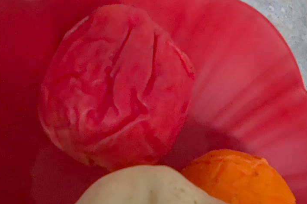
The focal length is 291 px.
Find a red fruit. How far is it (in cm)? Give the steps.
Position in the image: (116, 85)
Opposite edges: (81, 163), (153, 20)
Apparent size = √((153 - 81)² + (163 - 20)²) = 160 px
Actual size ≈ 6.6 cm
Depth = focal length · actual size / apparent size = 291 · 6.6 / 160 = 12.0 cm
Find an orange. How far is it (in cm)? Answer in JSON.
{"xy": [246, 192], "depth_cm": 12.4}
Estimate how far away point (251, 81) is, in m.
0.18
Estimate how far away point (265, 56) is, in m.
0.18
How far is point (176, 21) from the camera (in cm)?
15.9
